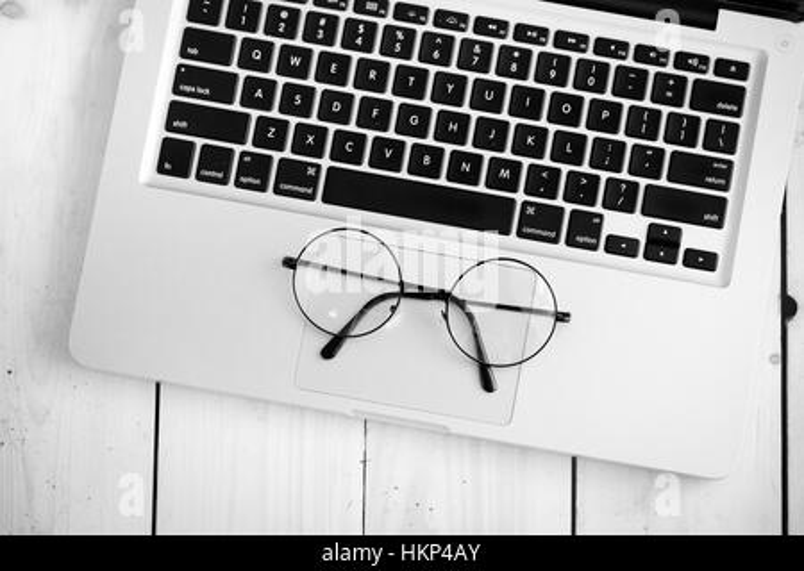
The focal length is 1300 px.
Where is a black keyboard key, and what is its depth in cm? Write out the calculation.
Pixel: (418, 200)
Edge pixels: (326, 184), (511, 216)
Apparent span = √((511 - 326)² + (216 - 184)²) = 188 px
True span ≈ 9.1 cm
Depth = focal length × true span / apparent span = 1300 × 9.1 / 188 = 62.9 cm
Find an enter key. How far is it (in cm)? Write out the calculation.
Pixel: (701, 172)
Edge pixels: (670, 166), (731, 177)
Apparent span = √((731 - 670)² + (177 - 166)²) = 62 px
True span ≈ 2.9 cm
Depth = focal length × true span / apparent span = 1300 × 2.9 / 62 = 60.8 cm
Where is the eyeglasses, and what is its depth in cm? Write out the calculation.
Pixel: (379, 289)
Edge pixels: (283, 264), (569, 322)
Apparent span = √((569 - 283)² + (322 - 264)²) = 292 px
True span ≈ 14.2 cm
Depth = focal length × true span / apparent span = 1300 × 14.2 / 292 = 63.2 cm
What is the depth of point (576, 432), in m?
0.626
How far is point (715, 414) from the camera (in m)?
0.626
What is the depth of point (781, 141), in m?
0.623
